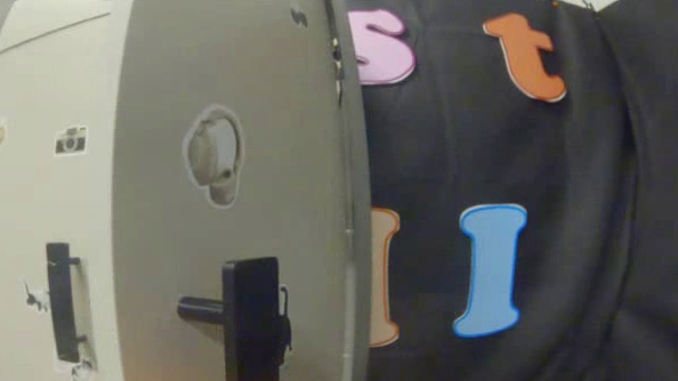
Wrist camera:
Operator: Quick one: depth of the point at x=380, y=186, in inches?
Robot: 28.1 inches, roughly.
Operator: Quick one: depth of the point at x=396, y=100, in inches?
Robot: 29.0 inches, roughly.
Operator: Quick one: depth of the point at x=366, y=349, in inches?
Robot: 12.3 inches, roughly.
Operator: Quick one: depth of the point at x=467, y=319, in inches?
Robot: 27.1 inches, roughly.
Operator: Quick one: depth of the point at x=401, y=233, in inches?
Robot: 27.8 inches, roughly.
